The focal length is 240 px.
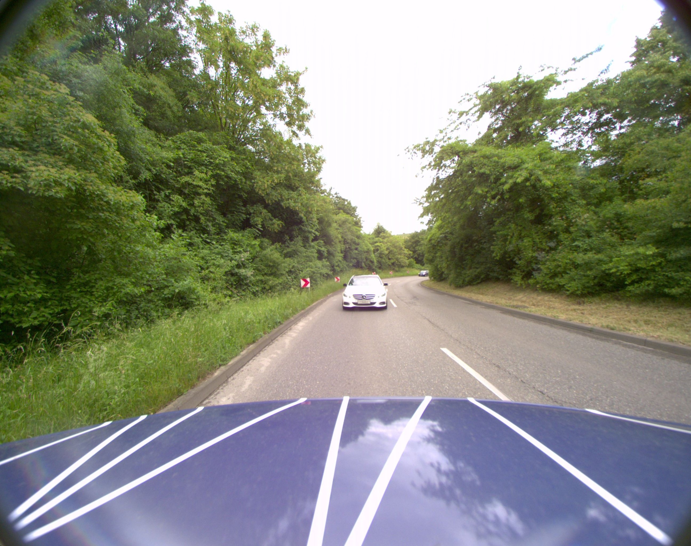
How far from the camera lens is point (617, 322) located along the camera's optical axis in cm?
637

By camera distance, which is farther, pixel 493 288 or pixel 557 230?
pixel 493 288

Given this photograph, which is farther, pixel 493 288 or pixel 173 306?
pixel 493 288

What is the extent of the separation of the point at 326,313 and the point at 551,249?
30.4 feet

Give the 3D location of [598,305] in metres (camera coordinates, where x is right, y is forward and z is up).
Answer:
(7.74, 7.47, -0.91)

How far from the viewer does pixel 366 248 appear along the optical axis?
137 feet

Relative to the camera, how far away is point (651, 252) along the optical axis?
20.6 ft

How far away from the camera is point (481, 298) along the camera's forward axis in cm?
1235

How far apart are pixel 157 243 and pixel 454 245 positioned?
57.2 ft

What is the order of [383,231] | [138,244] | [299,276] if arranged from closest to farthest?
[138,244] → [299,276] → [383,231]

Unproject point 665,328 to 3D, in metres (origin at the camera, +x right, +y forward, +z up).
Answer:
(7.16, 5.45, -1.17)

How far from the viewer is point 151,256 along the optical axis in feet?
15.9

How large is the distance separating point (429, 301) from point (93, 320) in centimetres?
1269

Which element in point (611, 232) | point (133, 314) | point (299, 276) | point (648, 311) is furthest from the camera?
point (299, 276)

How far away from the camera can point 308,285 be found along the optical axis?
13465mm

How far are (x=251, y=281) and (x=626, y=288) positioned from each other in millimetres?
12674

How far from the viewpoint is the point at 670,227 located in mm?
5715

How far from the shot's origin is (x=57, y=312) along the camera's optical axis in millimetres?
3825

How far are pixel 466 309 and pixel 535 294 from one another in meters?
3.07

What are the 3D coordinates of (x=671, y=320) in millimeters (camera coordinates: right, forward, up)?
(7544, 5636, -1026)

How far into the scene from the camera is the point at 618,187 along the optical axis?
10.1 m

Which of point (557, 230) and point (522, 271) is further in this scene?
point (522, 271)

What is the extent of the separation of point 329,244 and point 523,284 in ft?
59.8
